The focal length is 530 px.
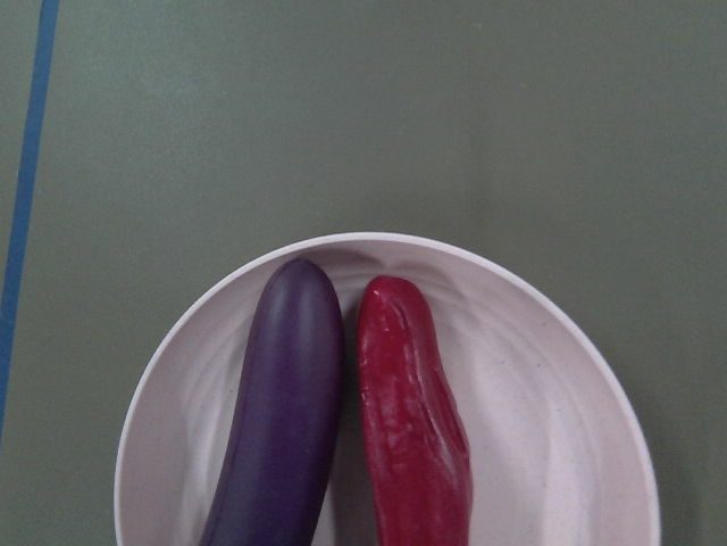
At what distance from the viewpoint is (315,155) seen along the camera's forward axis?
0.23 metres

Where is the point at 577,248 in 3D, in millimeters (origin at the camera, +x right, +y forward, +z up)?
(84, 206, 10)

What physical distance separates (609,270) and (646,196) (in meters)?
0.03

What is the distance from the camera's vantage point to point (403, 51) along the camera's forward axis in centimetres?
22.7

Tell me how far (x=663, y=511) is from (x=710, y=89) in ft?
0.52

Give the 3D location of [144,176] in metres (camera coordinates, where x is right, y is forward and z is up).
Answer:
(-0.104, 0.251, 0.047)

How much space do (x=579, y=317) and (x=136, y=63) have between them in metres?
0.23

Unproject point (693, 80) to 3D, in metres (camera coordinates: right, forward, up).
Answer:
(0.127, 0.201, 0.075)

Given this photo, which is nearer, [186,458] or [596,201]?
[596,201]

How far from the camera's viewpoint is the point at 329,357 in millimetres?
189

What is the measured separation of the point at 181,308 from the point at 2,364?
10.2cm

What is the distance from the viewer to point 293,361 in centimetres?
18.6

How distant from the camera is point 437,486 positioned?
17.6cm

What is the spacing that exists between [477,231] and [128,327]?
0.17 m

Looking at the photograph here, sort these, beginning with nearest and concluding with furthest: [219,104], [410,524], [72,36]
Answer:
[410,524] → [219,104] → [72,36]

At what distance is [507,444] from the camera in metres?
0.20

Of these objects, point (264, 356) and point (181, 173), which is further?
point (181, 173)

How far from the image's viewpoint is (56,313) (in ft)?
0.84

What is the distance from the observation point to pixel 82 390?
0.25 m

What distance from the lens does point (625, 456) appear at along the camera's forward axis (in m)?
0.18

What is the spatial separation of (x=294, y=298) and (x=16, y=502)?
0.617 feet

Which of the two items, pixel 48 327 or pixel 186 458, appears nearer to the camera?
pixel 186 458

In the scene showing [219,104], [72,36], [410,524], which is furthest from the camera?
[72,36]
